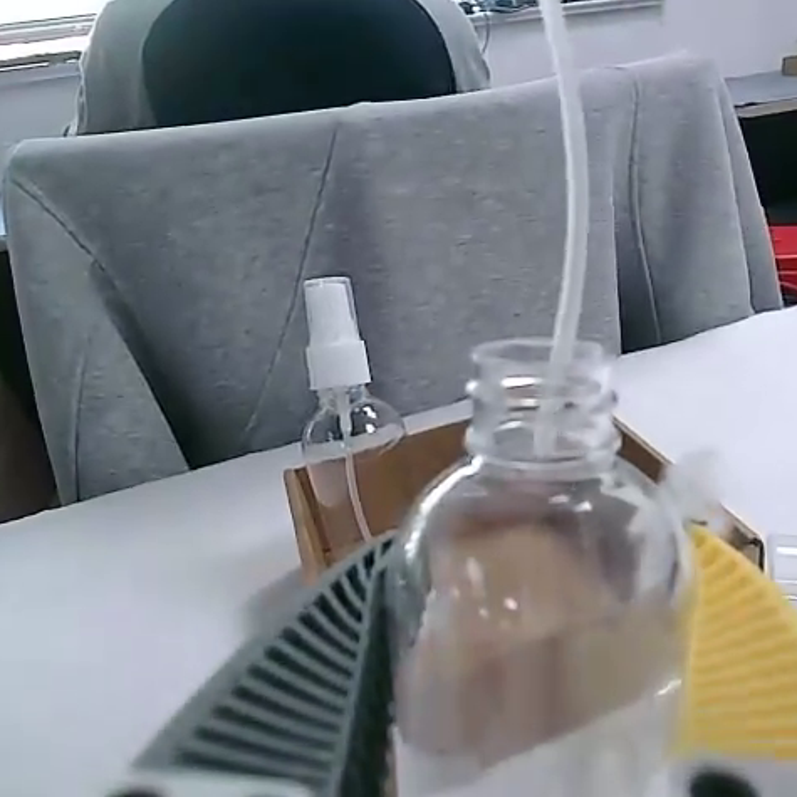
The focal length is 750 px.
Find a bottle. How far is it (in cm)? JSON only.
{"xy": [537, 566], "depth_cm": 9.8}
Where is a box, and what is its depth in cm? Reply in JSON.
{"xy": [427, 440], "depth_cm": 38.1}
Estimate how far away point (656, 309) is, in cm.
57.2
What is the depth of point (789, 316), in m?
0.579
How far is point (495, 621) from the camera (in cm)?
9.7
